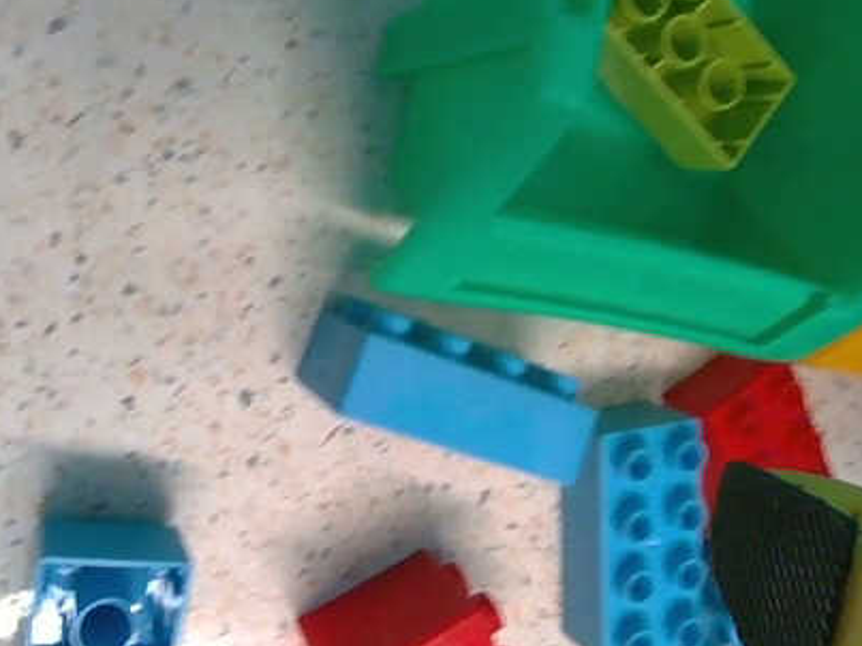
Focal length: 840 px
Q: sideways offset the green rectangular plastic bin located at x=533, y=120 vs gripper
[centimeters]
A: right 3.4
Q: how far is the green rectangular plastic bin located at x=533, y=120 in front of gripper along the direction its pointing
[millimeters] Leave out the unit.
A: 67
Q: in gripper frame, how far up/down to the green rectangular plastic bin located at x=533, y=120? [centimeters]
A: up 2.1
